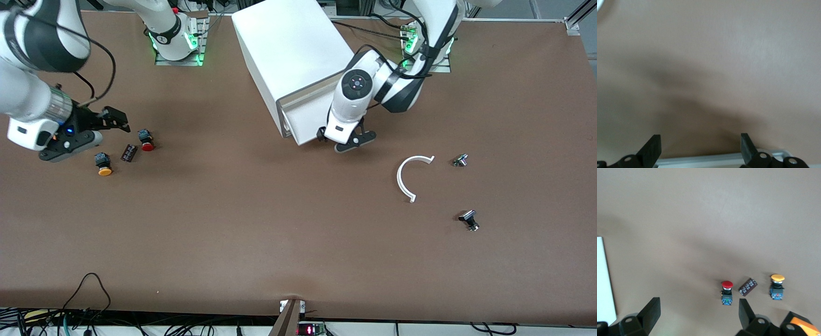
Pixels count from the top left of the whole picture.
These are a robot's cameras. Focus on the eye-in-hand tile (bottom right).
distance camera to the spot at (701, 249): 47.2 cm
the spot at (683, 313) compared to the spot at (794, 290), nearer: the spot at (794, 290)
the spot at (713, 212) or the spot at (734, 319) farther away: the spot at (734, 319)
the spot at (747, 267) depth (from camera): 46.4 cm
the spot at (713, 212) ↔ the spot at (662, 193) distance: 18.6 cm
